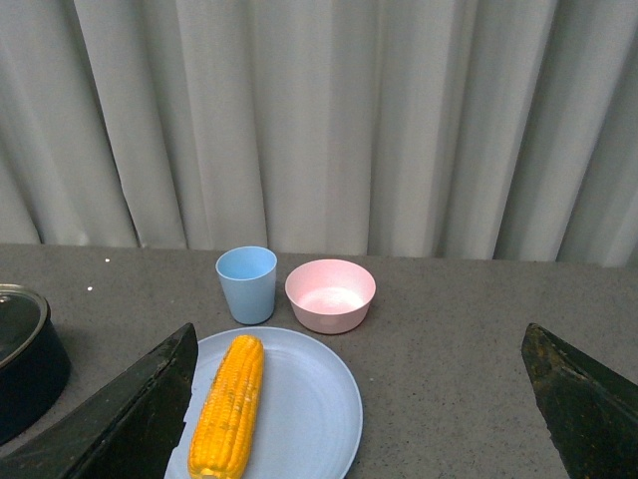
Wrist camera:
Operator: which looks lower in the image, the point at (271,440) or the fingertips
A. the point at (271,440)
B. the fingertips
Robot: A. the point at (271,440)
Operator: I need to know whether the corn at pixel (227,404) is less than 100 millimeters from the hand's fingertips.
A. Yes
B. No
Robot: B. No
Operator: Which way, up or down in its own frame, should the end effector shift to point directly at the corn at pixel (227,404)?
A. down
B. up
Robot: A. down
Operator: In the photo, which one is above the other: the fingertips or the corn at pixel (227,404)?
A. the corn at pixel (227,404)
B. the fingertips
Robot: B. the fingertips
